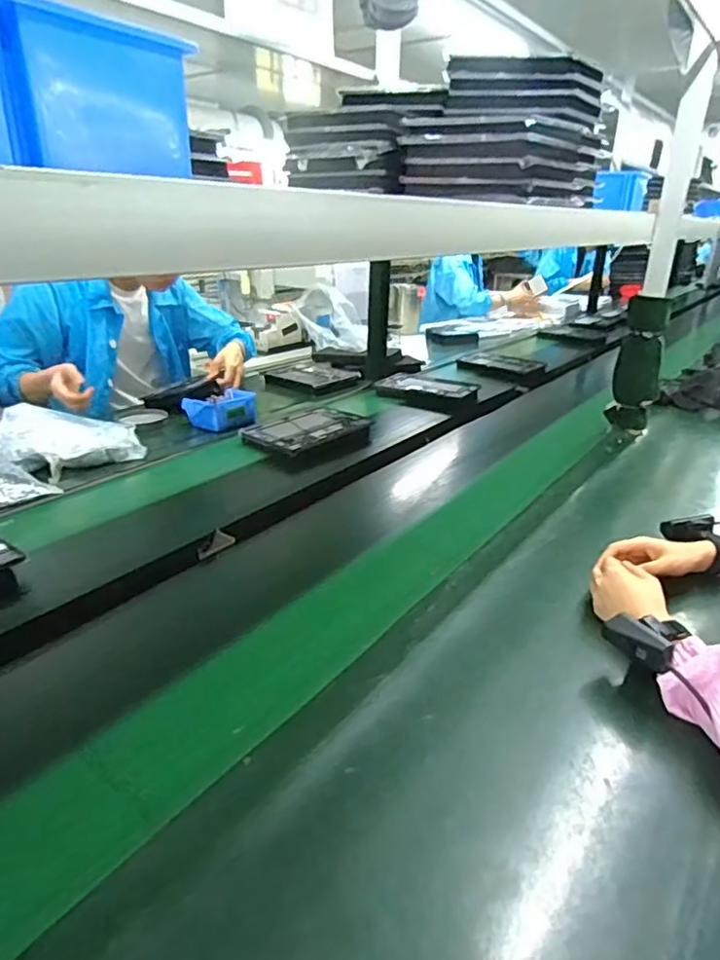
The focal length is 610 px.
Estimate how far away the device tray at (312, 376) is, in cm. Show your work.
Edges: (270, 369), (351, 387)
Physical size ≈ 23.3 cm
Apparent size = √((351 − 270)² + (387 − 369)²) = 83 px
Depth = focal length × physical size ÷ apparent size = 610 × 23.3 ÷ 83 = 171.2 cm
